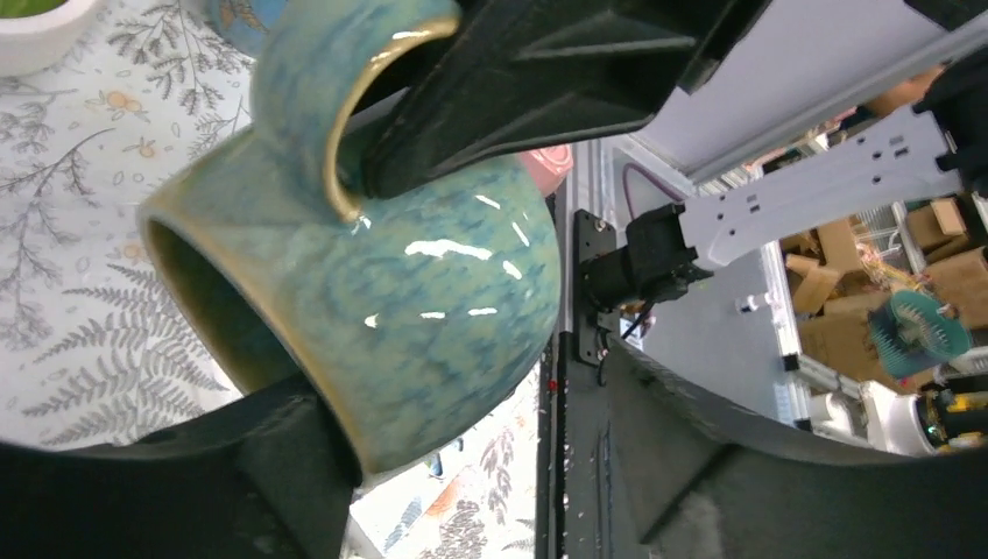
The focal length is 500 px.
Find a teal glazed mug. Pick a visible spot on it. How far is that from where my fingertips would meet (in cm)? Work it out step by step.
Where the fingertips would meet: pixel (489, 348), depth ≈ 14.9 cm
Teal glazed mug: pixel (389, 296), depth ≈ 9.7 cm
Forward = object depth - fingertip depth = 9.7 - 14.9 = -5.2 cm
Right of the fingertips ≈ -1.8 cm
Down from the fingertips ≈ -1.6 cm
Distance = sqrt(forward^2 + right^2 + down^2) = sqrt((-5.2)^2 + (-1.8)^2 + (-1.6)^2) = 5.7 cm
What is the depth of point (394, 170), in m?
0.090
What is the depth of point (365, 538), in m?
0.083
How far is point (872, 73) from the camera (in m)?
0.670
